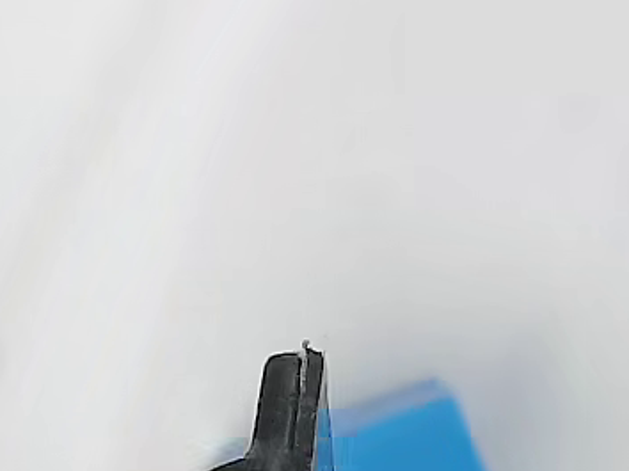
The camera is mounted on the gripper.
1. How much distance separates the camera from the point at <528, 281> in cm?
28.4 centimetres.
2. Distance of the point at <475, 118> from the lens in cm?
28.8 centimetres.
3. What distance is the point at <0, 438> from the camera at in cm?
28.6 centimetres.
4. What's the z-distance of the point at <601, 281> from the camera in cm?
28.4 centimetres.
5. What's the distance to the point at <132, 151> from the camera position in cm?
29.1 centimetres.
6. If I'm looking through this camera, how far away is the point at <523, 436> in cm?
28.1 centimetres.
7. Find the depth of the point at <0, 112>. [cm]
29.3 centimetres.
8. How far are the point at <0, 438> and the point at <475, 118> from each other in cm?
14.0 centimetres.
